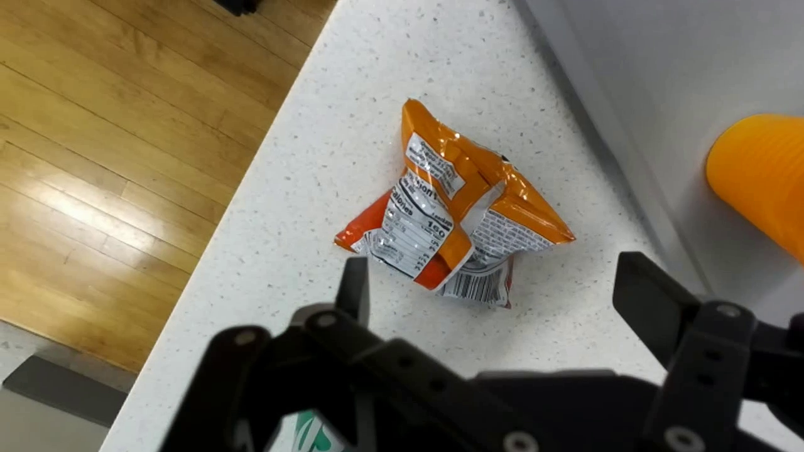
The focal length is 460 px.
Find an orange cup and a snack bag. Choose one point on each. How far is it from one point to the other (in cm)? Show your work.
Orange cup: at (755, 162), depth ≈ 24.5 cm
Snack bag: at (461, 214), depth ≈ 24.8 cm
Gap across the image ≈ 15.8 cm
Depth gap = 24.8 − 24.5 = 0.3 cm
Distance = √(gap across the image² + depth gap²) = √(15.8² + 0.3²) = 15.8 cm
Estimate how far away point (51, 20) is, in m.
1.024
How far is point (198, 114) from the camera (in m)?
1.126
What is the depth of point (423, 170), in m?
0.231
